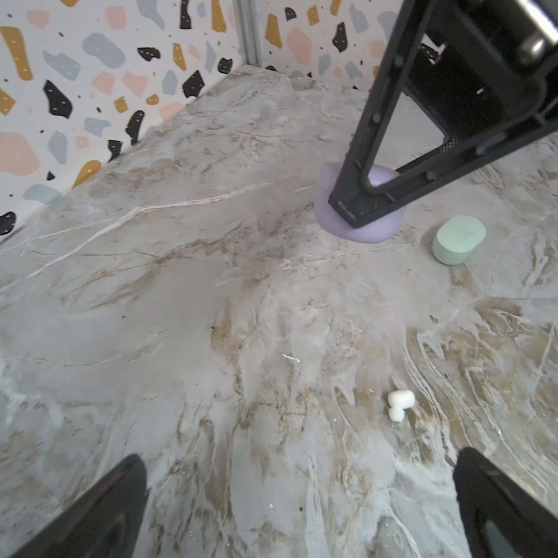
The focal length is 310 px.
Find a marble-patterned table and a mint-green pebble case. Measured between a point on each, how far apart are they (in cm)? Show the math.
Marble-patterned table: pixel (157, 299), depth ≈ 33.8 cm
Mint-green pebble case: pixel (458, 238), depth ≈ 33.2 cm
Difference in the image plane ≈ 32.9 cm
Depth difference = 33.8 - 33.2 = 0.6 cm
Distance = √(difference in the image plane² + depth difference²) = √(32.9² + 0.6²) = 32.9 cm
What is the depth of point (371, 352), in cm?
29.4
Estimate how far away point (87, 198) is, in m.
0.436
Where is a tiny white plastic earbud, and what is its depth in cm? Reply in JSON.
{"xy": [400, 403], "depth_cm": 25.7}
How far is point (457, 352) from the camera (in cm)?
29.1
